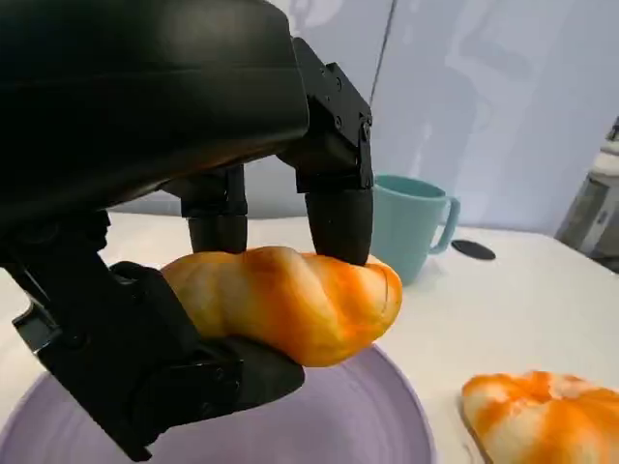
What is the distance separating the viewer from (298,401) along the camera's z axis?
0.212 m

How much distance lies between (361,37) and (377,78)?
4.8 cm

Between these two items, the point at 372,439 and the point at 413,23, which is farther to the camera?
the point at 413,23

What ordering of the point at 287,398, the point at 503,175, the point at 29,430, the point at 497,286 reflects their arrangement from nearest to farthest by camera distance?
the point at 29,430
the point at 287,398
the point at 497,286
the point at 503,175

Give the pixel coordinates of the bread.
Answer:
[291,301]

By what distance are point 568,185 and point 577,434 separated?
0.459 metres

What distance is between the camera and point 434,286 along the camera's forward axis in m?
0.374

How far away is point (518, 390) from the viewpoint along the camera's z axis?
218mm

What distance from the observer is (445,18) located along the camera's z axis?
0.411 m

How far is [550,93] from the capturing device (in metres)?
0.471

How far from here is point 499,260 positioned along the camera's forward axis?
18.18 inches

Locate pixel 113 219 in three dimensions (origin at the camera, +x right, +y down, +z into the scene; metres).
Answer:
(-0.206, -0.014, 0.388)

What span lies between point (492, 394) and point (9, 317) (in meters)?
0.296

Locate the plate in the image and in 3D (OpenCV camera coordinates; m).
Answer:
(368, 417), at (0.029, 0.100, 0.205)

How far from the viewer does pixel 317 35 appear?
395mm

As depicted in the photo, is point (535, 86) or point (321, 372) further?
point (535, 86)

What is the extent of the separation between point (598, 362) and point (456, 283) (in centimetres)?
13.0

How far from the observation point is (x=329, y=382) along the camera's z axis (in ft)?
0.747

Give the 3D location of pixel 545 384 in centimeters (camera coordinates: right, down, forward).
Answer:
(14.1, 9.2, 22.9)
